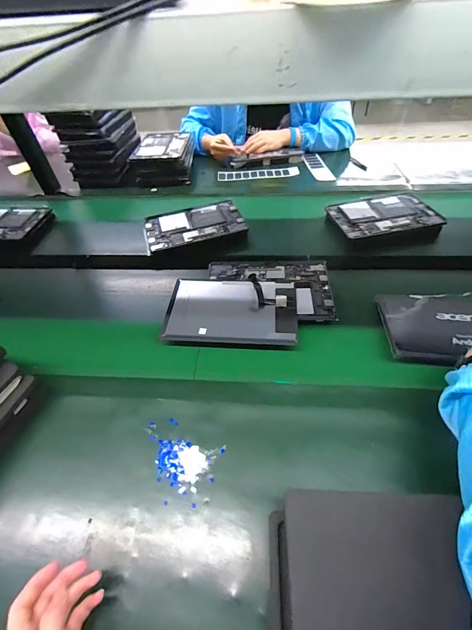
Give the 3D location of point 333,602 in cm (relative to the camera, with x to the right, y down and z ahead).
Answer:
(10.2, 30.1, 32.7)

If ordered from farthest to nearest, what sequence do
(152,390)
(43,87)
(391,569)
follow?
(152,390), (391,569), (43,87)

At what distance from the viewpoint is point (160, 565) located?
38.5cm

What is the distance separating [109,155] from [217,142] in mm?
354

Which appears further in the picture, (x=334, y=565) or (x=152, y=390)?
(x=152, y=390)

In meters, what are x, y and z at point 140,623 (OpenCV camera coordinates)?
(-0.107, 0.346, 0.351)

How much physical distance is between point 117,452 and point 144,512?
0.097 meters

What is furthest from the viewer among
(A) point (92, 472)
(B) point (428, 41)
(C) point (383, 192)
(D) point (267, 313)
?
(C) point (383, 192)

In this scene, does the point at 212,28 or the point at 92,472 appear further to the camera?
the point at 92,472

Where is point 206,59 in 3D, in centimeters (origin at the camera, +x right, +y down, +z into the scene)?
(-2.0, -17.0, 20.9)

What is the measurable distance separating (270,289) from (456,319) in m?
0.346

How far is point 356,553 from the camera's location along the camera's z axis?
0.342 meters

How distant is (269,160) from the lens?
1087mm

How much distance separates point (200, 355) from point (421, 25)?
49.0cm

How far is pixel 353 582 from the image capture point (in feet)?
1.090

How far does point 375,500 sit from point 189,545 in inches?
9.22

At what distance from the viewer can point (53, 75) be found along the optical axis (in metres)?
0.213

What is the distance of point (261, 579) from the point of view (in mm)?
369

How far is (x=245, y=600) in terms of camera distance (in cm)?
35.7

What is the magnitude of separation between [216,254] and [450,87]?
2.217 feet

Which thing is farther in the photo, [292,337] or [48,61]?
[292,337]

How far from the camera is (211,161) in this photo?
111.9cm

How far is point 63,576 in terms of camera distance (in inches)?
13.55
